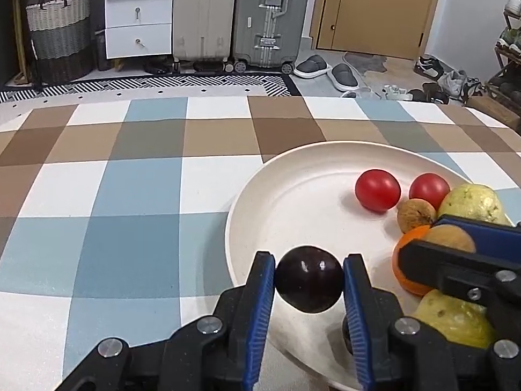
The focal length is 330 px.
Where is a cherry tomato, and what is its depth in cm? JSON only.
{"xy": [378, 190], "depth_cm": 21.9}
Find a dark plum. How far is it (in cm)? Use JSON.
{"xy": [310, 277], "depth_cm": 11.1}
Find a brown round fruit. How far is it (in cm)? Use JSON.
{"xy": [414, 214], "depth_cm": 20.4}
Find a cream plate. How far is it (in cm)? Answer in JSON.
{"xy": [301, 200], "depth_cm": 22.5}
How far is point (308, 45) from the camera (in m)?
2.076
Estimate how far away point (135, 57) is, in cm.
144.3
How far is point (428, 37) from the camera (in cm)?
230.1
